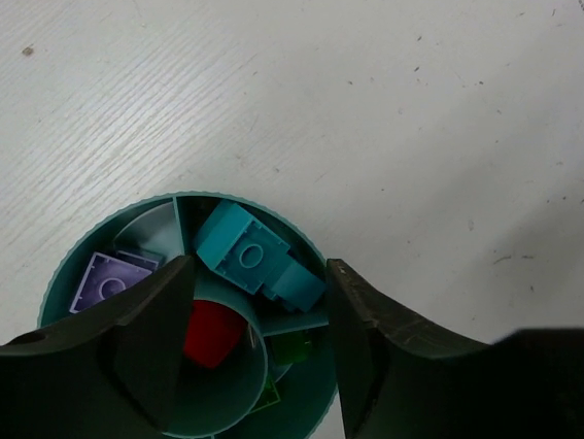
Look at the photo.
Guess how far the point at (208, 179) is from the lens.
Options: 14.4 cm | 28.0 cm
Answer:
28.0 cm
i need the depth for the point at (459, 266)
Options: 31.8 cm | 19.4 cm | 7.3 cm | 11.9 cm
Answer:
31.8 cm
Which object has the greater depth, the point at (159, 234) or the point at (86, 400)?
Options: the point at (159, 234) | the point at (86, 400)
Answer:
the point at (159, 234)
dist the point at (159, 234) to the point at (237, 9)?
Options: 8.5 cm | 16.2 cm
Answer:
16.2 cm
